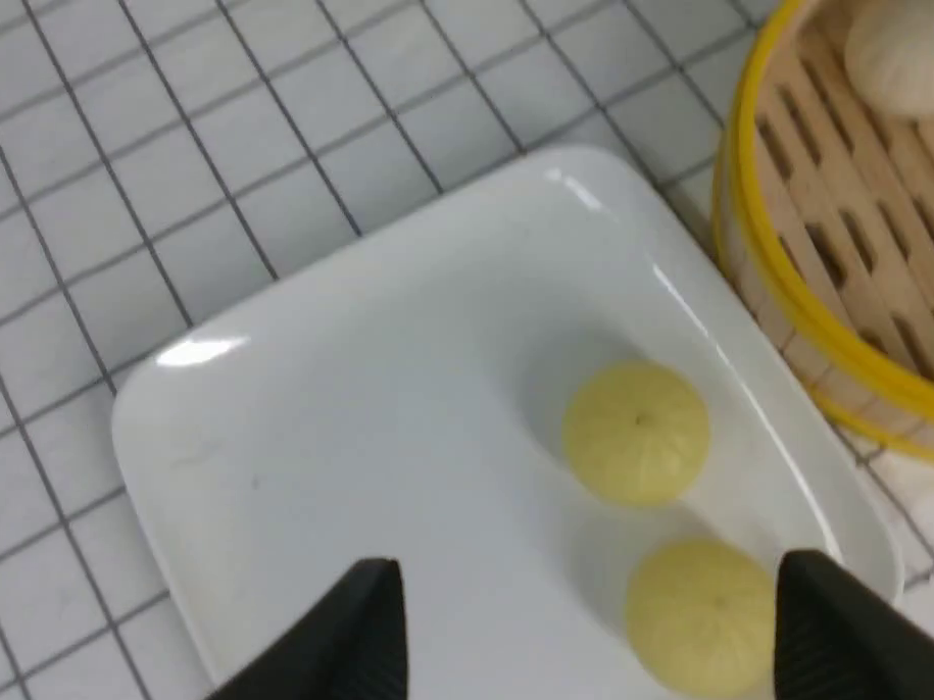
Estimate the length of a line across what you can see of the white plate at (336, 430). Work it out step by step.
True span ≈ 24.5 cm
Edges: (206, 664), (784, 365)
Span in pixels = √((784 − 206)² + (664 − 365)²) = 651 px
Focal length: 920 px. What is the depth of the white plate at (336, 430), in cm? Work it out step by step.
Distance = focal length × true span ÷ span in pixels = 920 × 24.5 ÷ 651 = 34.6 cm
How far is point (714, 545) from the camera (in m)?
0.33
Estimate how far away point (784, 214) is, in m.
0.36
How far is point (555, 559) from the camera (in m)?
0.36
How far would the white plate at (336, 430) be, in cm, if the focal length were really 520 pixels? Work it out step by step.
Distance = focal length × true span ÷ span in pixels = 520 × 24.5 ÷ 651 = 19.6 cm
